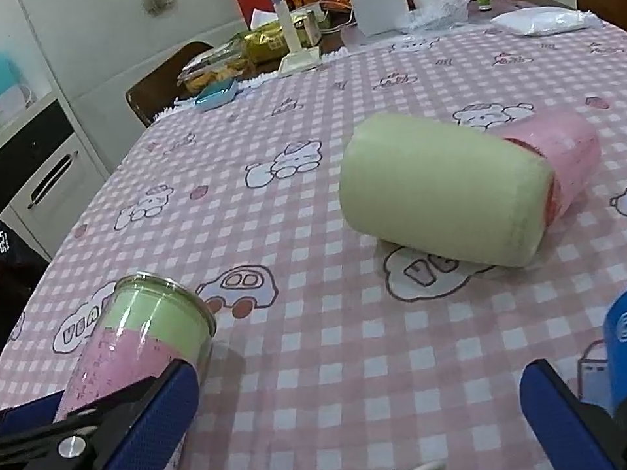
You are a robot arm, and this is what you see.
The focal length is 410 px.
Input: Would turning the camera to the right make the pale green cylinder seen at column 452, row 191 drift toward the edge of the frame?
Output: no
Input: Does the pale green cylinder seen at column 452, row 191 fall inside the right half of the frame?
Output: yes
